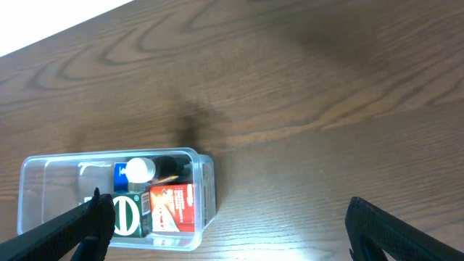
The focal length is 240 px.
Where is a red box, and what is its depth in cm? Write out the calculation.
Position in the image: (171, 196)
Opposite edges: (171, 185), (173, 231)
Span in the image = √((173 − 171)² + (231 − 185)²) = 46 px
True span ≈ 6.6 cm
Depth = focal length × true span / span in the image = 240 × 6.6 / 46 = 34.4 cm
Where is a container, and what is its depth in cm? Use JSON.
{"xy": [61, 177], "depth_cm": 43.6}
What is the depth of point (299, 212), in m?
0.357
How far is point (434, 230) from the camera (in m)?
0.310
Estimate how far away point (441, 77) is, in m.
0.324
